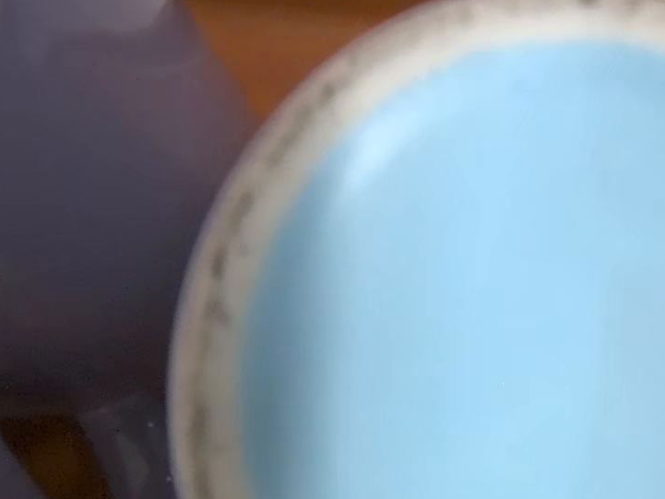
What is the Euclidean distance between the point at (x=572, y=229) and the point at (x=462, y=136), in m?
approx. 0.011 metres

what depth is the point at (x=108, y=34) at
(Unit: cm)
approx. 9.0 centimetres

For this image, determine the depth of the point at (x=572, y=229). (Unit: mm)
approx. 46 millimetres

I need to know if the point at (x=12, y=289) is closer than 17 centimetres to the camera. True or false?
true

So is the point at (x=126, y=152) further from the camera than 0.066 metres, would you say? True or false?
true

